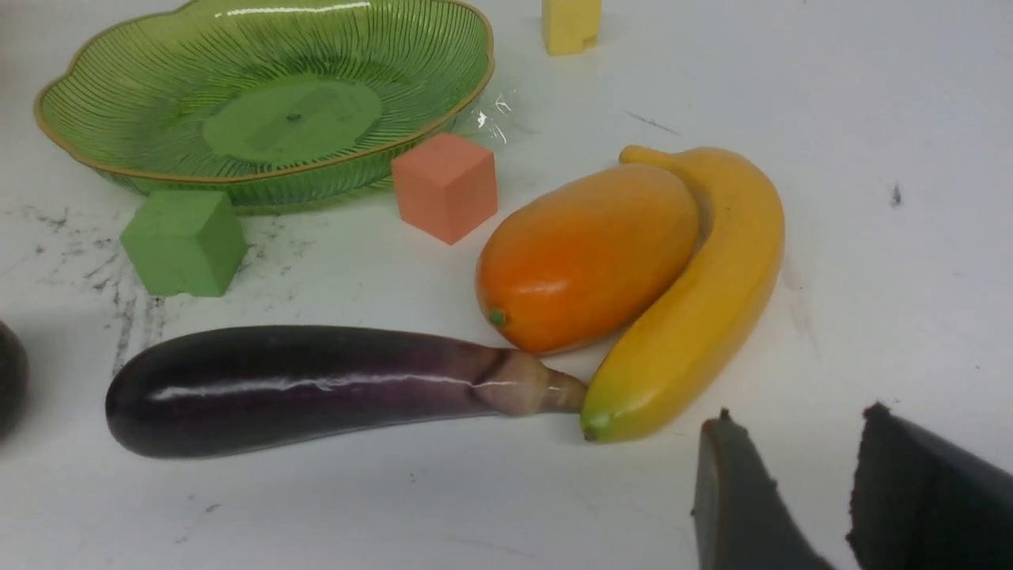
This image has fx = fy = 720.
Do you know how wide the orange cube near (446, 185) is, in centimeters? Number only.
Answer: 5.4
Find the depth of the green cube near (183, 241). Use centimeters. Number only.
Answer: 30.3
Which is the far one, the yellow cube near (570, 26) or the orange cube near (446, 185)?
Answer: yellow cube
